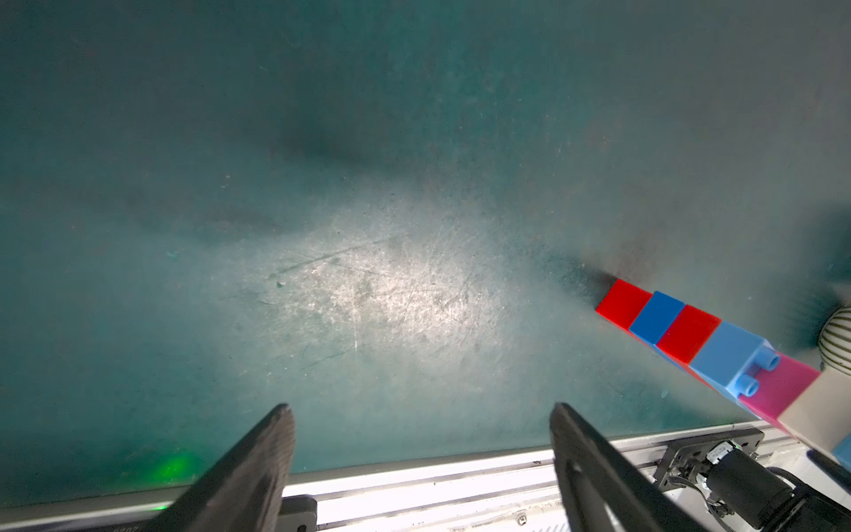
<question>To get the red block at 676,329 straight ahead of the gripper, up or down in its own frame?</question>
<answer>down</answer>
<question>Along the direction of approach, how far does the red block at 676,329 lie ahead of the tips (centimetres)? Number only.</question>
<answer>8.3</answer>
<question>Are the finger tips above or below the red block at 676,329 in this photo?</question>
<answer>below</answer>
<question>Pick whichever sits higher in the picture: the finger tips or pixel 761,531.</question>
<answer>the finger tips</answer>
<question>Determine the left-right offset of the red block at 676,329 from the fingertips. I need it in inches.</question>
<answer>right by 6.2</answer>
